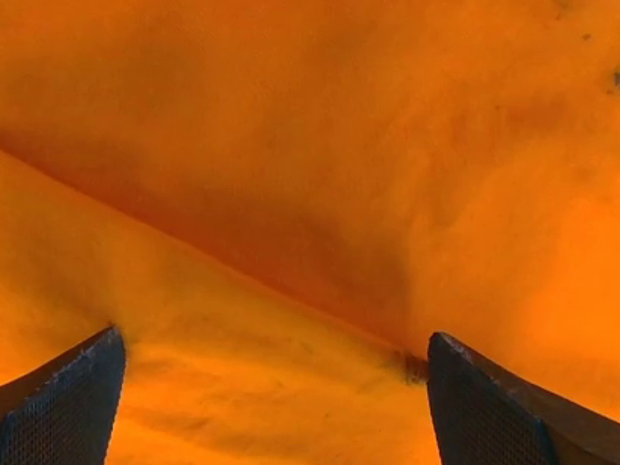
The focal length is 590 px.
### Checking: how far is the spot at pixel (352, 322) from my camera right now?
The spot at pixel (352, 322) has a depth from the camera of 158 mm.

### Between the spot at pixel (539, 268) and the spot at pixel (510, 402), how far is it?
Measured point to point, the spot at pixel (510, 402) and the spot at pixel (539, 268) are 73 mm apart.

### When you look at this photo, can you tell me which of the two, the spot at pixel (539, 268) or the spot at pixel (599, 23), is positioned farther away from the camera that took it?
Between the spot at pixel (539, 268) and the spot at pixel (599, 23), the one lying at greater depth is the spot at pixel (539, 268).

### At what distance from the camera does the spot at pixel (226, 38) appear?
The range from the camera to the spot at pixel (226, 38) is 122 mm.

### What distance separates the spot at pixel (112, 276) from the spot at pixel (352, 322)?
In the real scene, the spot at pixel (112, 276) and the spot at pixel (352, 322) are separated by 64 mm, point to point.

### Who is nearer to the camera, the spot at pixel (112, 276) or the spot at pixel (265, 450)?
Between the spot at pixel (112, 276) and the spot at pixel (265, 450), the one more in the foreground is the spot at pixel (112, 276).

